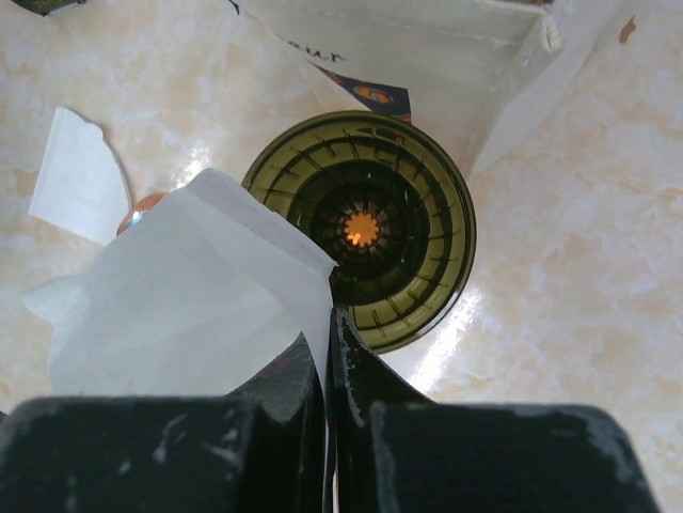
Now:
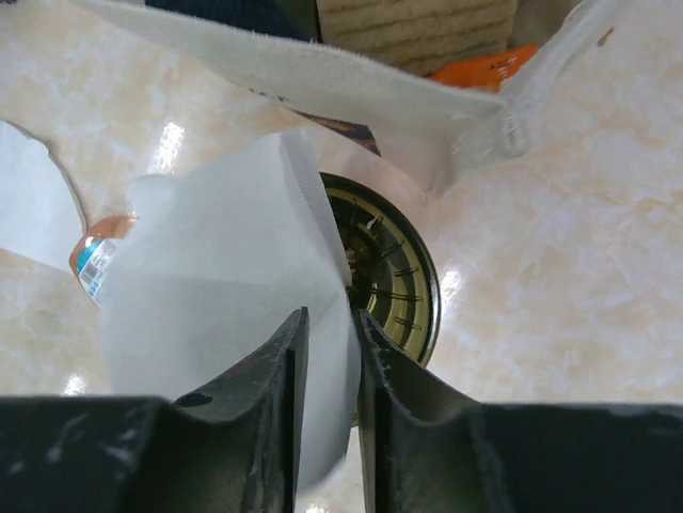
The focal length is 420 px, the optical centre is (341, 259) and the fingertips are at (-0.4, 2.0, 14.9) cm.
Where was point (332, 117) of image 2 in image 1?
[376, 80]
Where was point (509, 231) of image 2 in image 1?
[534, 217]
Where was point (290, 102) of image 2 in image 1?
[341, 60]
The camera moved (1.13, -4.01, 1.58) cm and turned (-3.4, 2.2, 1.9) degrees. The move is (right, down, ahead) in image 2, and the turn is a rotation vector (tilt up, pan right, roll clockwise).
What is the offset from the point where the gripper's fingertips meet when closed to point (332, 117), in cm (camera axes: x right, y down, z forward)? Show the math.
Match in image 1: (376, 80)
Lens distortion: small
Without the rotation = (376, 80) rotated by (3.4, -2.2, -1.9) degrees = (354, 49)
Shift in y = 49 - 117 = -68 px
Pixels from centre = 49 - 259 = -210 px
Depth = (focal length * move down - pixels from centre * move ahead) / shift = (420 * (-4.01) - (-210) * 1.58) / (-68) = (-1684.2 - (-331.8)) / (-68) = -1352.4 / (-68) = 19.9 cm
Right of the camera = (x - centre x) * depth / focal length = (332 - 341) * 19.9 / 420 = -0.4 cm
Down from the camera = (y - centre y) * depth / focal length = (117 - 259) * 19.9 / 420 = -6.7 cm
From the fingertips = (right, down, depth) - fingertips = (-0.4, -6.7, 19.9) - (-0.4, 2.0, 14.9) = (0.0, -8.7, 5.0) cm
Between the fingers? no
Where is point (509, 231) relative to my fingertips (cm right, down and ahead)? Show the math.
Match in image 1: (534, 217)
Lens distortion: small
Without the rotation = (534, 217) rotated by (3.4, -2.2, -1.9) degrees = (514, 186)
Shift in y = 186 - 231 = -45 px
Pixels from centre = 186 - 259 = -73 px
Depth = (focal length * move down - pixels from centre * move ahead) / shift = (420 * (-4.01) - (-73) * 1.58) / (-45) = (-1684.2 - (-115.34)) / (-45) = -1568.86 / (-45) = 34.9 cm
Right of the camera = (x - centre x) * depth / focal length = (509 - 341) * 34.9 / 420 = 14.0 cm
Down from the camera = (y - centre y) * depth / focal length = (231 - 259) * 34.9 / 420 = -2.3 cm
From the fingertips = (right, down, depth) - fingertips = (14.0, -2.3, 34.9) - (-0.4, 2.0, 14.9) = (14.4, -4.3, 20.0) cm
Between the fingers? no
